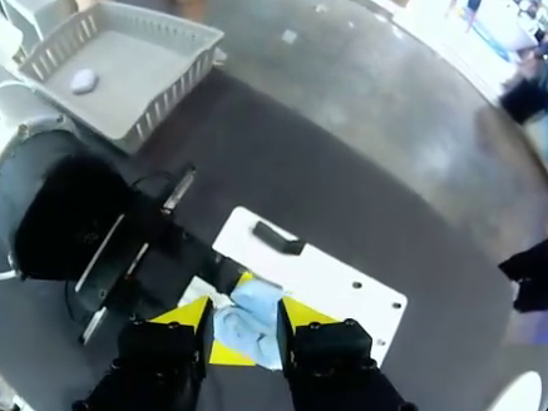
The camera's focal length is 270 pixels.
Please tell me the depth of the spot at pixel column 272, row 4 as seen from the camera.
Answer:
~1576 mm
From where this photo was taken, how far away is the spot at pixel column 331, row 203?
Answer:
~379 mm
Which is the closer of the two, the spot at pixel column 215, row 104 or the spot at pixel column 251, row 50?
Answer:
the spot at pixel column 215, row 104
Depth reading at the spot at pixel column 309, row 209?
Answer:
~369 mm
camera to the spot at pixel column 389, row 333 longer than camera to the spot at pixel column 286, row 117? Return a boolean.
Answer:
false
